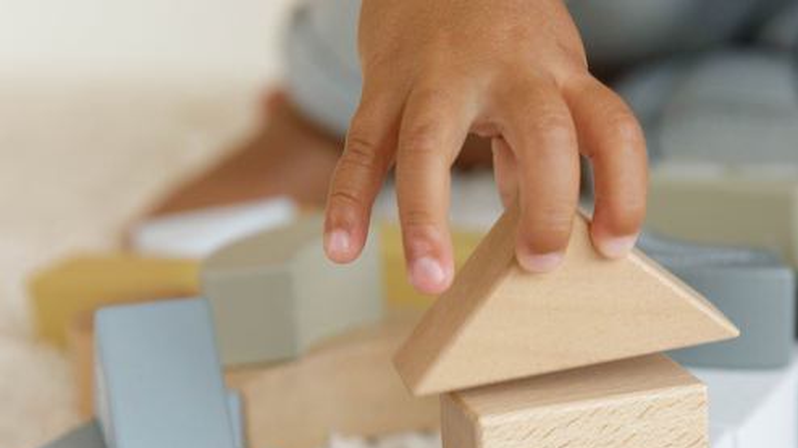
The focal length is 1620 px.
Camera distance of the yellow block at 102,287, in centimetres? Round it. 45 cm or so.
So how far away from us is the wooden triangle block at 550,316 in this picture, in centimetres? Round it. I'd say 27 cm.
